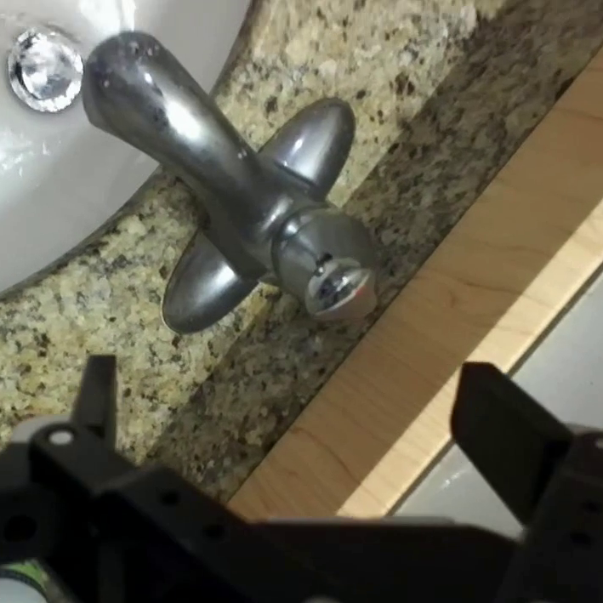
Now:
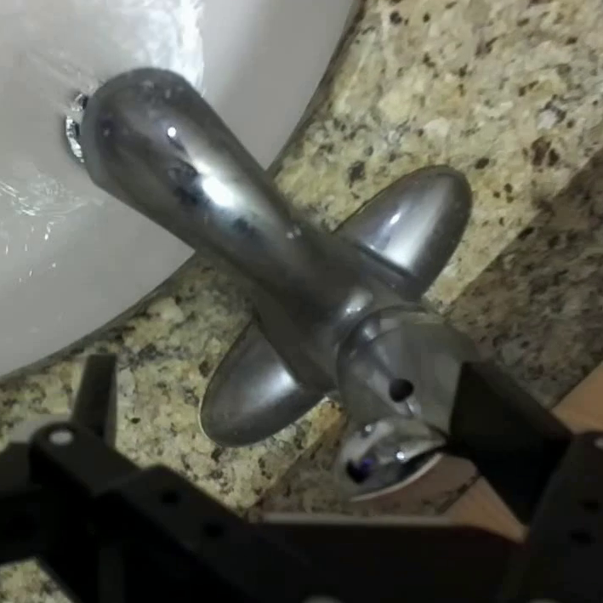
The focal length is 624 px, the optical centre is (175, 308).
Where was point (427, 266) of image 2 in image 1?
[326, 177]
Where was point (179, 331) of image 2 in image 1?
[142, 242]
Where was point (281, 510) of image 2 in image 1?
[229, 378]
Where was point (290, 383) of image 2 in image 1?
[232, 276]
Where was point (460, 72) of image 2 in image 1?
[343, 23]
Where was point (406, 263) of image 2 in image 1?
[311, 175]
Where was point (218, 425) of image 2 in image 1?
[176, 317]
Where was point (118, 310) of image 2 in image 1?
[91, 229]
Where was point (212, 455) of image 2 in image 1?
[172, 342]
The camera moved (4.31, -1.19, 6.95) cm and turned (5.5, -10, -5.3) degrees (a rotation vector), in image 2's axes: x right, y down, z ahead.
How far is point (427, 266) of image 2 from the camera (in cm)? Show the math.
Match in image 1: (326, 177)
Lens distortion: small
Without the rotation = (326, 177) rotated by (-5.5, 10, 5.3) degrees = (454, 253)
Disparity in x = 454 − 427 = 27 px
Pixels from centre = 454 − 175 = 279 px
Depth = (focal length × move right − pixels from centre × move ahead) / disparity = (624 × 4.31 − 279 × 6.95) / 27 = (2689.44 − 1939.05) / 27 = 750.39 / 27 = 27.8 cm
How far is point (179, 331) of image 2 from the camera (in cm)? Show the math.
Match in image 1: (142, 242)
Lens distortion: small
Without the rotation = (142, 242) rotated by (-5.5, 10, 5.3) degrees = (255, 304)
Disparity in x = 255 − 179 = 76 px
Pixels from centre = 255 − 175 = 80 px
Depth = (focal length × move right − pixels from centre × move ahead) / disparity = (624 × 4.31 − 80 × 6.95) / 76 = (2689.44 − 556) / 76 = 2133.44 / 76 = 28.1 cm
